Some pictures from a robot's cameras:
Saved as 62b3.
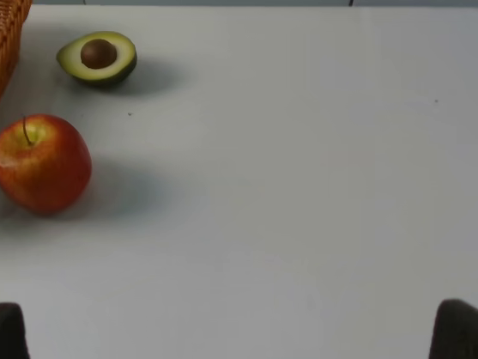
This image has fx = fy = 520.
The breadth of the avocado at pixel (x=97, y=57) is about 82 mm.
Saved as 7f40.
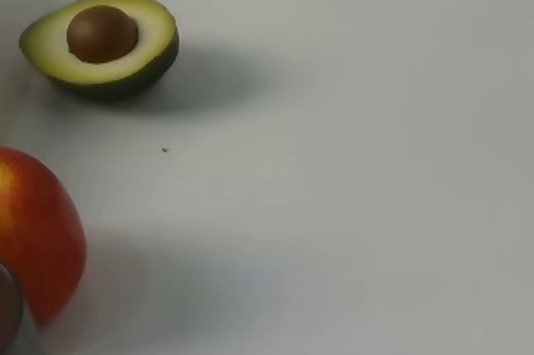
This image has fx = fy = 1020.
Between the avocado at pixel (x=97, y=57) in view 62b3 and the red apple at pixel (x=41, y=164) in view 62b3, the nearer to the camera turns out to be the red apple.
